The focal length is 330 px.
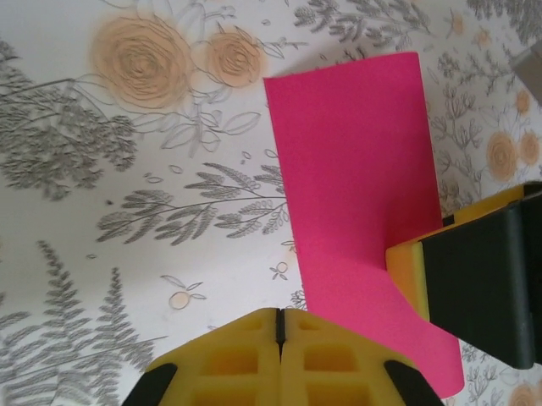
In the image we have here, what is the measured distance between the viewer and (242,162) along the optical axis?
0.525 feet

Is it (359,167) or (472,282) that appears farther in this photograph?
(359,167)

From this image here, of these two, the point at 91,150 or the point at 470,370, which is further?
the point at 470,370

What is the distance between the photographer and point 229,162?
0.516 ft

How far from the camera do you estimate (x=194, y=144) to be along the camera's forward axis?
0.492ft

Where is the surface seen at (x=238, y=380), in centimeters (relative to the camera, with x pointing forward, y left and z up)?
(5.8, 0.6, -3.1)

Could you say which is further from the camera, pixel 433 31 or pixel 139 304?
pixel 433 31

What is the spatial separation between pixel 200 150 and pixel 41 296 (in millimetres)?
85

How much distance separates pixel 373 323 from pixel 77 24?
0.650 ft

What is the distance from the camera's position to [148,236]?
14.1 centimetres

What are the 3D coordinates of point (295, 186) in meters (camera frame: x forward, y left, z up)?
(0.170, -0.011, 0.009)

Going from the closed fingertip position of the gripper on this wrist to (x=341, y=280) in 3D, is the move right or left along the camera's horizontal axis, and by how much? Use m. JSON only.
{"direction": "right", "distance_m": 0.034}

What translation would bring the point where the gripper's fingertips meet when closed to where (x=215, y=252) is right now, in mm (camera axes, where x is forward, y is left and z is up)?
(60, 29, 12)

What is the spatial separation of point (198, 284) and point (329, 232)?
71 millimetres

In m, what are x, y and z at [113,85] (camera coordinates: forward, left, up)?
(0.135, 0.067, 0.049)

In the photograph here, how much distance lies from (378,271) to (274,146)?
0.09m

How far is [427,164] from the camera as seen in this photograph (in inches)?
7.67

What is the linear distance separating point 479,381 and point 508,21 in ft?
0.92

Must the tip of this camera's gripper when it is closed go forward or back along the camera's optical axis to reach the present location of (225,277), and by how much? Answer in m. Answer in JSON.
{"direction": "forward", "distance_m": 0.062}

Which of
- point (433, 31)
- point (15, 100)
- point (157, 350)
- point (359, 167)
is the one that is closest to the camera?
point (15, 100)

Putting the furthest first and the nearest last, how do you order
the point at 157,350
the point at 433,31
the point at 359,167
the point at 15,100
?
the point at 433,31
the point at 359,167
the point at 157,350
the point at 15,100

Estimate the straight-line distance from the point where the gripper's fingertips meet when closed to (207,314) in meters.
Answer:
0.07

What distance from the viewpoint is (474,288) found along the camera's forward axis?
4.99 inches

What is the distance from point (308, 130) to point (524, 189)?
126 millimetres

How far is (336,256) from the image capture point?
0.18 m

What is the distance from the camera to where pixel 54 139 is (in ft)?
0.41

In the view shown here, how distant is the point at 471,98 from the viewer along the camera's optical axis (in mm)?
239
